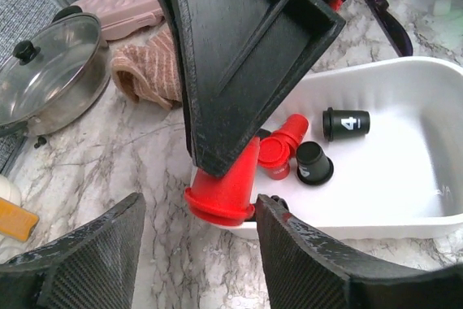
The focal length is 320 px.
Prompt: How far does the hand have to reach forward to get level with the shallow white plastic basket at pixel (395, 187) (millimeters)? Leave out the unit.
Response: 89

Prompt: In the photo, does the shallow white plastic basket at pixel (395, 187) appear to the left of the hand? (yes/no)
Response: no

